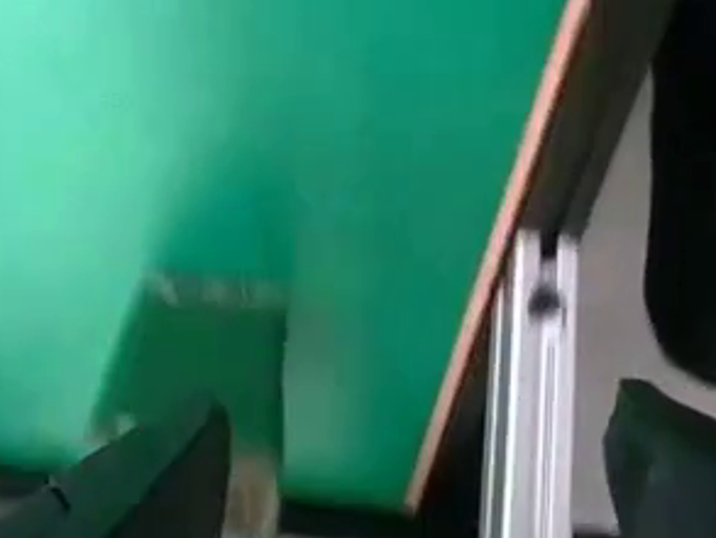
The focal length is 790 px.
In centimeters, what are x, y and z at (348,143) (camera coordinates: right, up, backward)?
(-0.3, 3.4, -21.4)

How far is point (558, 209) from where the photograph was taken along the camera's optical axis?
8.72 inches

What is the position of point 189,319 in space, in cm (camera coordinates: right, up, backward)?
(-4.6, -1.4, -21.3)

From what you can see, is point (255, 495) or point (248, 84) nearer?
point (255, 495)

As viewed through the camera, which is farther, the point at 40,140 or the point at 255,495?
the point at 40,140

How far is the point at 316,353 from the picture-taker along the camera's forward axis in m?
0.247

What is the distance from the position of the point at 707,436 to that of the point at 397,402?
179mm

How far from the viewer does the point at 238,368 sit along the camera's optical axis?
20.0 centimetres

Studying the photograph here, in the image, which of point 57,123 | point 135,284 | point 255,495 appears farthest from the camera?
point 135,284

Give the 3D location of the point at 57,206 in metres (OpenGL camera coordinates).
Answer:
(-0.081, 0.017, -0.212)

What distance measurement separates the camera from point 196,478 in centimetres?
8.5

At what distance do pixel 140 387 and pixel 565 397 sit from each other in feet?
0.366

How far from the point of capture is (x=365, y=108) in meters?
0.210

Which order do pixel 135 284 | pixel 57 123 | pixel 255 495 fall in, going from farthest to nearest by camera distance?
pixel 135 284
pixel 57 123
pixel 255 495

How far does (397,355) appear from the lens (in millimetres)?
251

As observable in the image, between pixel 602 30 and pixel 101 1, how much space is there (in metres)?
0.124

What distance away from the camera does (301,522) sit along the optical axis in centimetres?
27.1

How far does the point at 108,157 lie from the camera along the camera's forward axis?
208 millimetres

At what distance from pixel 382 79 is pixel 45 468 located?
166mm

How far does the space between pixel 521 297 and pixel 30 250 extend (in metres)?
0.136

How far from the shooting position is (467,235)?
0.761 feet

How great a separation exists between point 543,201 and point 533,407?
57 millimetres

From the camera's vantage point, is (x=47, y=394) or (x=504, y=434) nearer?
(x=504, y=434)
